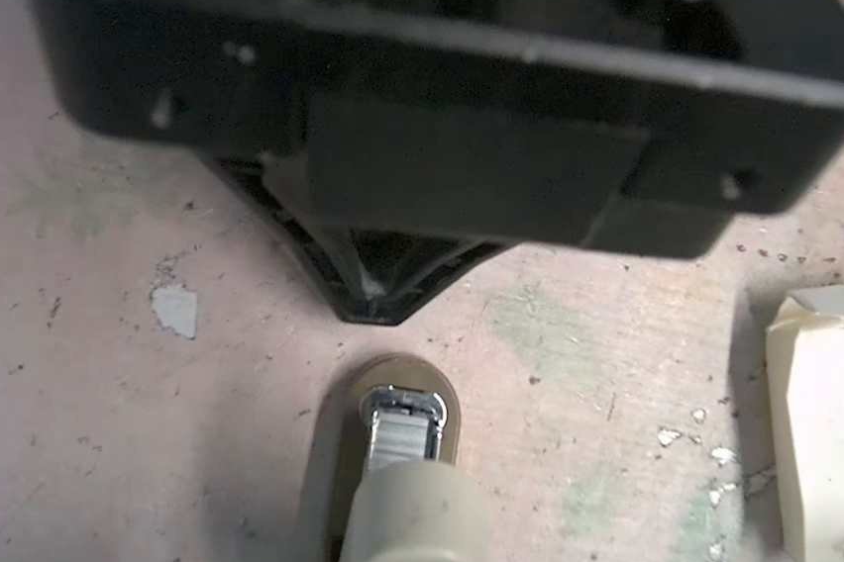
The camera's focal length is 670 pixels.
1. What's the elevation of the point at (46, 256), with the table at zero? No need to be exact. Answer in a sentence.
Measured up from the table, the point at (46, 256) is at 0 cm.
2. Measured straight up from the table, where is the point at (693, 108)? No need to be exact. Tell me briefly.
The point at (693, 108) is 11 cm above the table.
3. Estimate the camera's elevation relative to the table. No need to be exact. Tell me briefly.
The camera is 16 cm above the table.
